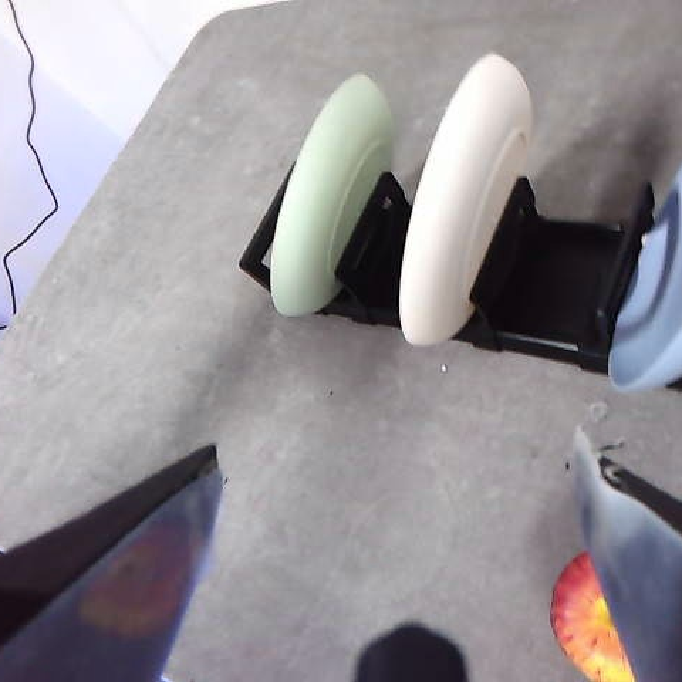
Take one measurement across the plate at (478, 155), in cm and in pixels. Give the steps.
Physical size ≈ 18.2 cm
Edge pixels: (410, 342), (511, 64)
Size in pixels = √((511 - 410)² + (342 - 64)²) = 296 px
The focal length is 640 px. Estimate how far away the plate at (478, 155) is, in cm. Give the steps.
Depth = focal length × physical size / size in pixels = 640 × 18.2 / 296 = 39.4 cm
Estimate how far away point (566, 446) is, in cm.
44.6
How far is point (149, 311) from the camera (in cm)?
73.4
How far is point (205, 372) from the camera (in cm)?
64.6
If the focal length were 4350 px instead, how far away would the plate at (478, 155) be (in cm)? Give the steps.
Depth = focal length × physical size / size in pixels = 4350 × 18.2 / 296 = 267.5 cm
